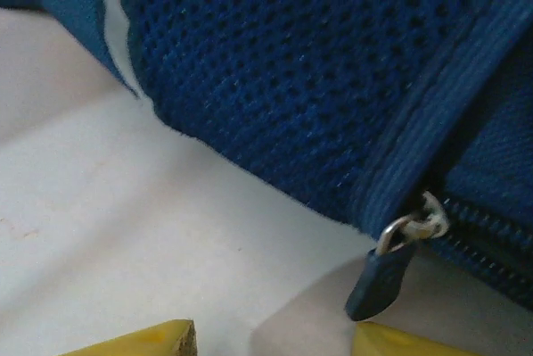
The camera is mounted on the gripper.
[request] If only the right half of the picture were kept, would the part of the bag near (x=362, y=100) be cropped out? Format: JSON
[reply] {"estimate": "no"}
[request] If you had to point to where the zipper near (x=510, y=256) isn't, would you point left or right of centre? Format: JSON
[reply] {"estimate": "left"}
